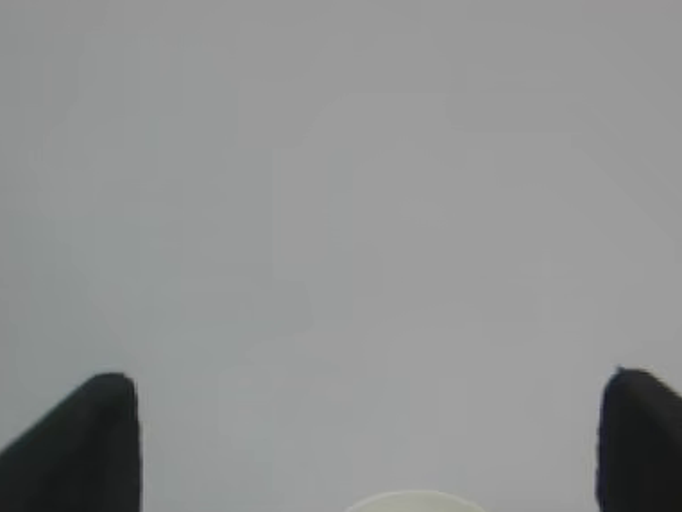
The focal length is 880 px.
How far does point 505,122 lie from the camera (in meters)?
0.470

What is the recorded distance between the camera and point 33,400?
541mm

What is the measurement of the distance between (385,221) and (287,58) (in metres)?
0.107

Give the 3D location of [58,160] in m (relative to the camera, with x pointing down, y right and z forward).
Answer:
(-0.052, -0.153, 0.477)

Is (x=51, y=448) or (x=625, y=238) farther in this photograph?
(x=625, y=238)

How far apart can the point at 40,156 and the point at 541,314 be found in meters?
0.297

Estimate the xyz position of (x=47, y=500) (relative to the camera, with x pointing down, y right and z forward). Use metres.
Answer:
(0.024, -0.029, 0.091)

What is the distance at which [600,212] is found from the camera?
494 millimetres

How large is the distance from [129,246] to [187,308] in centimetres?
5.0

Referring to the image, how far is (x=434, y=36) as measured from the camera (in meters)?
0.450

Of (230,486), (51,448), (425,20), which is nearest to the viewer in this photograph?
(51,448)

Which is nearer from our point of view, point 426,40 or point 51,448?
point 51,448

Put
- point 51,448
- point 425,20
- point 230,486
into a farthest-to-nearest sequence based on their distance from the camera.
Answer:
point 230,486 > point 425,20 > point 51,448

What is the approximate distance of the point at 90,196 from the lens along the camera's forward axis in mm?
486

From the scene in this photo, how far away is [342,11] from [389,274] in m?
0.153

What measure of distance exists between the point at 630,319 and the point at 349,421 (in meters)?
0.181

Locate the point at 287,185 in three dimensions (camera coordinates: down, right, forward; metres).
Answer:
(-0.039, -0.030, 0.484)

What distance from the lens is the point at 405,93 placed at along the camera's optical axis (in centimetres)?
46.3

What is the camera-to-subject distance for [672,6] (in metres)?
0.446

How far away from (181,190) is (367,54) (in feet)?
0.416

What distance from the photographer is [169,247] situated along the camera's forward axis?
1.639ft

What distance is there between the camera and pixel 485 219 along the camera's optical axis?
49.4 cm

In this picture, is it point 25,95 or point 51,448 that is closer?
point 51,448
